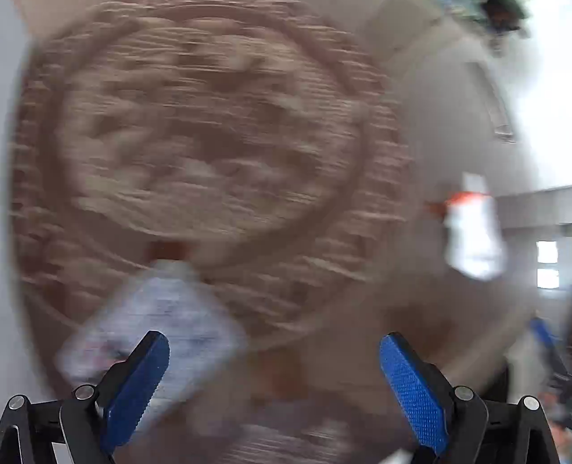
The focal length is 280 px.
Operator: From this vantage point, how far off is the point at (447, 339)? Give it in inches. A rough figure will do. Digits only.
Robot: 9
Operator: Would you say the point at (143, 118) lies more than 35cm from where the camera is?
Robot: No.
